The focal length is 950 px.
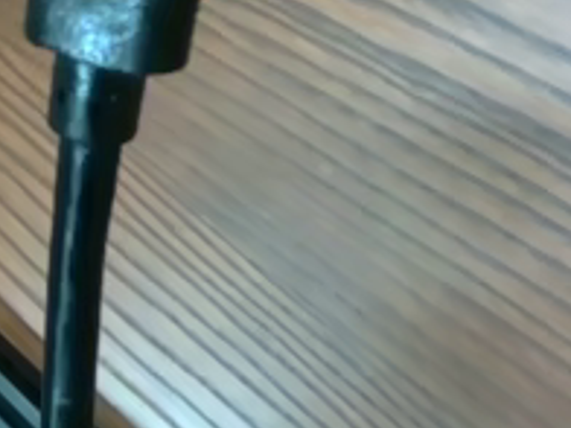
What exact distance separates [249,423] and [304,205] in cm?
7.5

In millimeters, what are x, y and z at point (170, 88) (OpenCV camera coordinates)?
(-39, -42, 317)

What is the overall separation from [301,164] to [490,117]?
56 mm

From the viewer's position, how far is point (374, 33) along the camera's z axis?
30.0 cm

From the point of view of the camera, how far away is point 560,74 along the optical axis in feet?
0.95

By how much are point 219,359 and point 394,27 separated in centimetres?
11.9

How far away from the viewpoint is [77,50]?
0.07 metres

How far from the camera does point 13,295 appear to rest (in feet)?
1.11

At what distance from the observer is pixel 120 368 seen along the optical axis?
12.93 inches

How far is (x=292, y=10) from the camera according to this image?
305mm

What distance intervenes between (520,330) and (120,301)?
0.13 metres

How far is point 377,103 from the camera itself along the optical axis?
11.84 inches

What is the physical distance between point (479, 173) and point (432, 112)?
0.02m

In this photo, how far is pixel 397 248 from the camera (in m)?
0.30

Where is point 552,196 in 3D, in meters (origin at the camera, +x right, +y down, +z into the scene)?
(0.073, -0.005, 0.291)

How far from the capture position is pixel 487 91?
0.29 meters

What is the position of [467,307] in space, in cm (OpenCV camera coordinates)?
(5.2, 2.8, 29.9)
